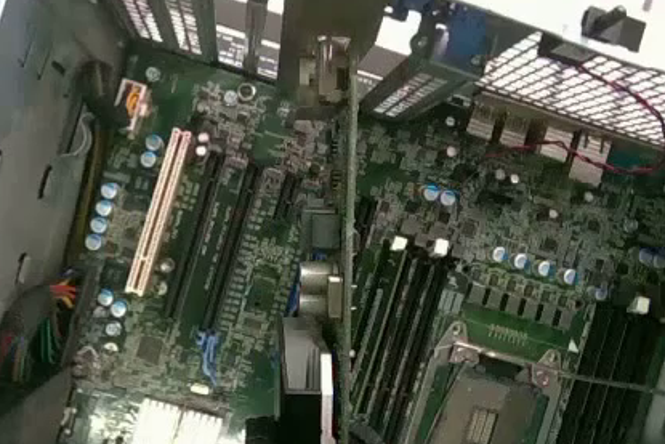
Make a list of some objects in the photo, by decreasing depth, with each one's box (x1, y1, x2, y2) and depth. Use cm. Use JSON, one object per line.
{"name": "black pcie slot", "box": [365, 256, 428, 431], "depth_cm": 36.4}
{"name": "black ram slot", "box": [362, 253, 417, 428], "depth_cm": 36.4}
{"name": "black pcie slot", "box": [354, 250, 412, 412], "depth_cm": 36.4}
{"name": "black pcie slot", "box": [202, 162, 263, 330], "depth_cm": 36.2}
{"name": "black pcie slot", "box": [272, 173, 300, 220], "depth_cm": 36.1}
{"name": "black pcie slot", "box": [165, 152, 224, 319], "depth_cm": 36.1}
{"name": "black pcie slot", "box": [354, 197, 378, 269], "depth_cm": 35.9}
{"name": "white pci slot", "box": [125, 128, 192, 297], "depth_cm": 35.8}

